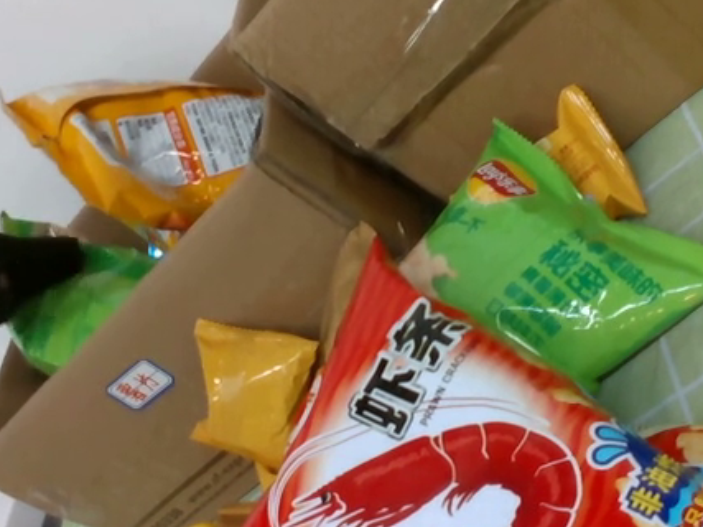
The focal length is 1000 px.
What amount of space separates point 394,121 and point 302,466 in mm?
194

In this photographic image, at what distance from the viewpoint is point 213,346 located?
1.728 feet

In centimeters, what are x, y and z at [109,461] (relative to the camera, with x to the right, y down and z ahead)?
(-14.3, 11.8, 59.3)

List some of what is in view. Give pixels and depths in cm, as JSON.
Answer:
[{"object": "red shrimp-cracker bag", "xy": [419, 471], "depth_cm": 34.3}]

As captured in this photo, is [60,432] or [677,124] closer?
[677,124]

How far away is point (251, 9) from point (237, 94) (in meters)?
0.074

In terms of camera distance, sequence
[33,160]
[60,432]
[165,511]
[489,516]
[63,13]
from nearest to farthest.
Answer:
[489,516]
[60,432]
[165,511]
[63,13]
[33,160]

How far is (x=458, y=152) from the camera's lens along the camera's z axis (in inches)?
20.03

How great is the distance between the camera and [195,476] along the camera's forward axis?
0.610 m

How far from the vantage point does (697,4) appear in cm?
45.9

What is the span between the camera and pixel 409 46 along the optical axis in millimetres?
463

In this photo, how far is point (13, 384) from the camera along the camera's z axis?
687 millimetres

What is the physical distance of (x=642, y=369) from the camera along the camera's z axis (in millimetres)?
421

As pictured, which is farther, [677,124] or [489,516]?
[677,124]

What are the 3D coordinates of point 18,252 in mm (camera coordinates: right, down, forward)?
(-192, -6, 587)

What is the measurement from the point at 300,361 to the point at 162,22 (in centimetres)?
29.2

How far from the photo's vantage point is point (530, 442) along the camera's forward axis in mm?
331

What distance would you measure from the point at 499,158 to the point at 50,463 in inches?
12.64
